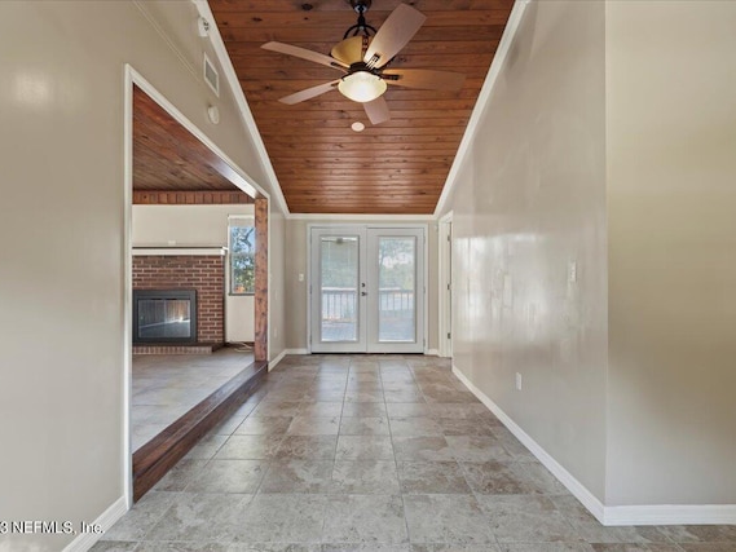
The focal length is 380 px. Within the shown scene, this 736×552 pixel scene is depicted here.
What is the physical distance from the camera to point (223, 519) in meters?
1.91

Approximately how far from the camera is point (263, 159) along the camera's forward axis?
444 cm

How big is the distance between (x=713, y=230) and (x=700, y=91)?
67 centimetres

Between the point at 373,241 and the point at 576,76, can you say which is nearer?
the point at 576,76

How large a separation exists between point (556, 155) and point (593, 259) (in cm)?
70

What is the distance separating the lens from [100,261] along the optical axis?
1.78m

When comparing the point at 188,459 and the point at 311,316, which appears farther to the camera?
the point at 311,316

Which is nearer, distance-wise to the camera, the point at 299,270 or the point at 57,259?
the point at 57,259

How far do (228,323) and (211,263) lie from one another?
1001 millimetres

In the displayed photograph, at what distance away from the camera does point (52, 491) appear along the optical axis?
1.52m

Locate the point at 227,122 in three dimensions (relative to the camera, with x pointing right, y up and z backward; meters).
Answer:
(-1.23, 1.34, -3.38)

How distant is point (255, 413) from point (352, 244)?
317 centimetres

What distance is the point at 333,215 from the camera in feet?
19.3

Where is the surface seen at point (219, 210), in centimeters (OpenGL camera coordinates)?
(-237, 105, -615)

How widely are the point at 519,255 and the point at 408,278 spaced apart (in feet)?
10.5

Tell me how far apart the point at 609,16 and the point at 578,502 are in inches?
96.0

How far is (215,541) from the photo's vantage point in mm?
1754

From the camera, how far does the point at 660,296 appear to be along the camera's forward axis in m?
1.82

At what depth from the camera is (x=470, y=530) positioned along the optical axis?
1.80 m

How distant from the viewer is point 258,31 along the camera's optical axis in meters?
3.03

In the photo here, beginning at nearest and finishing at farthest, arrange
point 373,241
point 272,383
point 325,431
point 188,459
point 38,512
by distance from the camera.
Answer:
point 38,512 < point 188,459 < point 325,431 < point 272,383 < point 373,241

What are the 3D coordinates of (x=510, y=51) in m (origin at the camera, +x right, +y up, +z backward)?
(1.10, 1.74, -2.96)

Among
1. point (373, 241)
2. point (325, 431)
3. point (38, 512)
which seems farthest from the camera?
point (373, 241)
